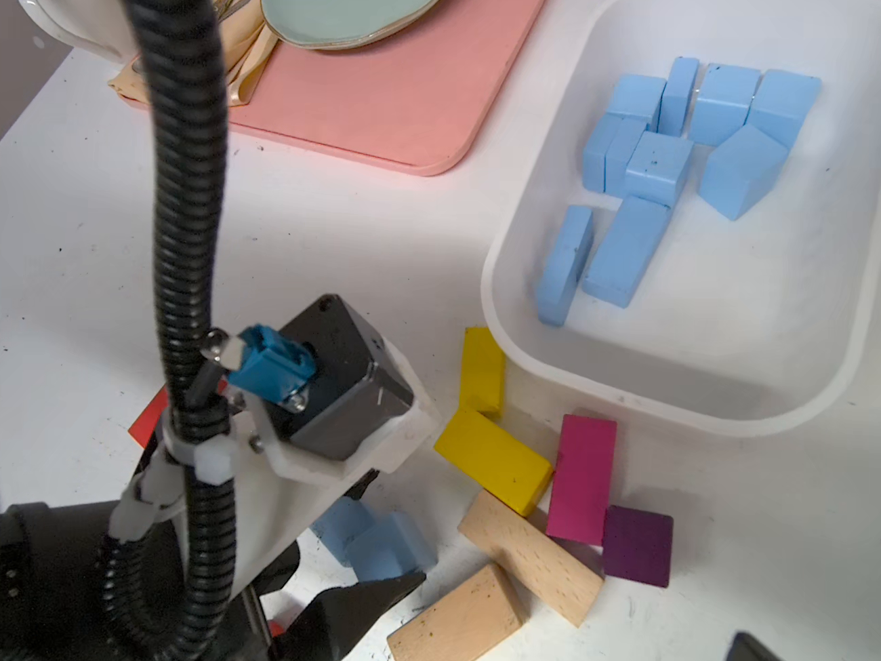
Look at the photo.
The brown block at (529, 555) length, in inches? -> close to 2.9 inches
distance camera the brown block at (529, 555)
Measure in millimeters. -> I'd say 228 millimeters.
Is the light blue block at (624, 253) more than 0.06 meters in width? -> nope
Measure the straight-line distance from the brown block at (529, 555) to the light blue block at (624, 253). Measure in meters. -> I'd say 0.168 meters.
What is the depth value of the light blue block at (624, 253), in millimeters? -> Approximately 268 millimeters.
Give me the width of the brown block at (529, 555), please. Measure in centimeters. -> About 2.4 centimeters.
